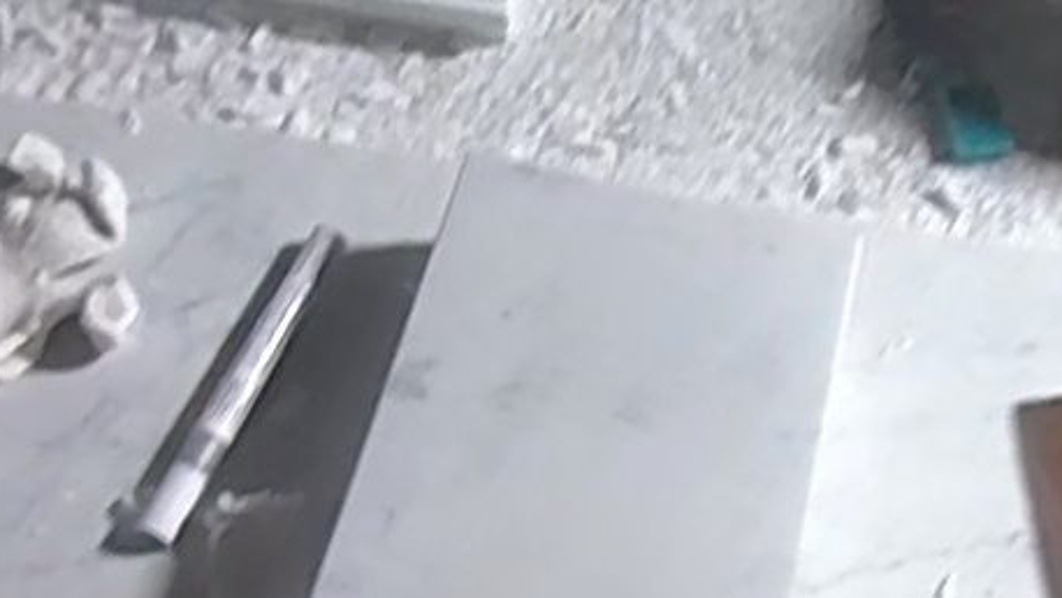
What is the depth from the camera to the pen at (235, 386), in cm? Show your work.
Edges: (333, 228), (147, 541)
True span across the line of sight ≈ 14.0 cm
Span in pixels = √((333 − 147)² + (541 − 228)²) = 364 px
Focal length ≈ 1400 px
Depth = focal length × true span ÷ span in pixels = 1400 × 14.0 ÷ 364 = 53.8 cm
